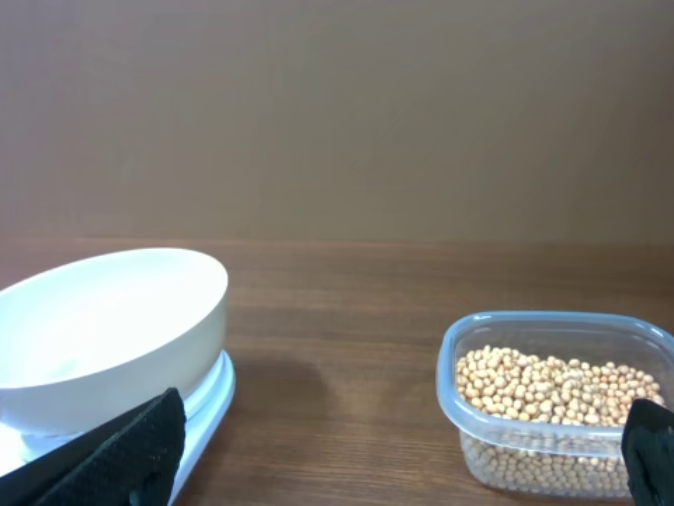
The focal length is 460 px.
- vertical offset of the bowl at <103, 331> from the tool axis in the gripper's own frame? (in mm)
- down by 137 mm
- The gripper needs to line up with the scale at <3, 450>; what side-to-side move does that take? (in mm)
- left by 266 mm
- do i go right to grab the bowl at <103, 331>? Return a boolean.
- false
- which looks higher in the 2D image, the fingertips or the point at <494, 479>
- the fingertips
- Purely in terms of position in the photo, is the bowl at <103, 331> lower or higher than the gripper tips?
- higher
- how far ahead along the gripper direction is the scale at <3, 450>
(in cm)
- 14.3 cm
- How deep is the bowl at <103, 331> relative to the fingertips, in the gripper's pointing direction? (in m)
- 0.231 m
